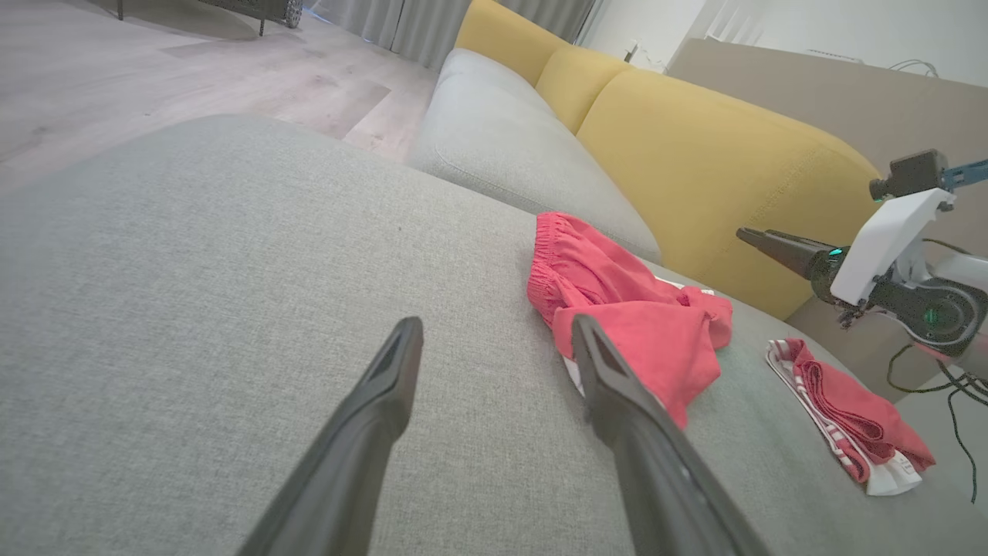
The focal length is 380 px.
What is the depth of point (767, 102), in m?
1.130
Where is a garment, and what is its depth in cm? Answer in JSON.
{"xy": [664, 321], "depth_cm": 29.0}
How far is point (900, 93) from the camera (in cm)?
78.2
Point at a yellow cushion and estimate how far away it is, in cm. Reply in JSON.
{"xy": [719, 167], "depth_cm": 79.8}
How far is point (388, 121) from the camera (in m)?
1.692
